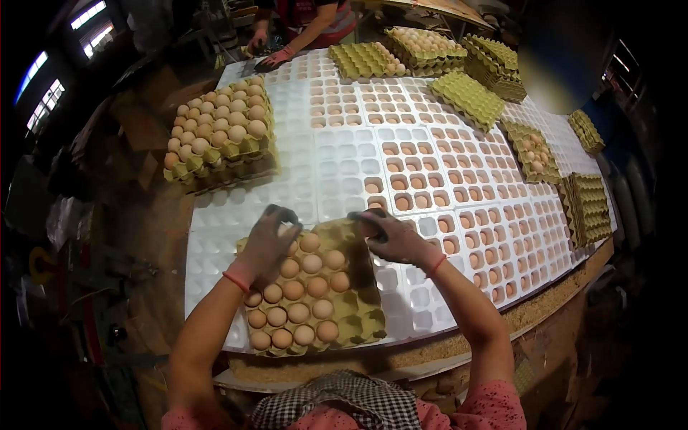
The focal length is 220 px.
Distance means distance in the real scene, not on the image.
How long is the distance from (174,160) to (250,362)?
629mm

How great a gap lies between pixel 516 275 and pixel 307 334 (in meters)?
0.59

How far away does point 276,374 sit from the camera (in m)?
0.51

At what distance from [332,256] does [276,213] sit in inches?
6.12

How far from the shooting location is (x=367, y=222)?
387 mm

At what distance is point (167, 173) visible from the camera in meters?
0.43

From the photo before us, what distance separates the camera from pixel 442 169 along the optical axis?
57.4 cm

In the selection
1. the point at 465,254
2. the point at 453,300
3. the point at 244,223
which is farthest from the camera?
the point at 244,223

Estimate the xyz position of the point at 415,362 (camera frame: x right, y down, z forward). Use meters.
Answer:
(0.255, 0.474, 0.537)

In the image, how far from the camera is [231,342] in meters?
0.43

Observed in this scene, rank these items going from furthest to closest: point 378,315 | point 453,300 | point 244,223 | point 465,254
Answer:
point 244,223
point 465,254
point 378,315
point 453,300

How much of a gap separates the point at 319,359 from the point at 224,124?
0.70 metres

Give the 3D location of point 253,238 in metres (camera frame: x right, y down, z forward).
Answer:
(-0.136, 0.045, 0.352)

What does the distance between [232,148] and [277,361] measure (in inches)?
24.62

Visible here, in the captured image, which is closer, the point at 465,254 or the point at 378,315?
the point at 378,315

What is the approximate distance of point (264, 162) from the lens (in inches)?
21.20

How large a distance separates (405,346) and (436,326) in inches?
7.85

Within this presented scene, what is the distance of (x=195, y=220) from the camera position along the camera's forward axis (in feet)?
1.76

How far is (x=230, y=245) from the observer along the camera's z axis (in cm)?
53.0

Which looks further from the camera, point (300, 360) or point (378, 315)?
point (300, 360)

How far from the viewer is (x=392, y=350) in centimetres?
56.9

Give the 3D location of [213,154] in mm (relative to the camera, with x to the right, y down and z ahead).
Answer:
(-269, -129, 427)

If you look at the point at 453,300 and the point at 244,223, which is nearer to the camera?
the point at 453,300
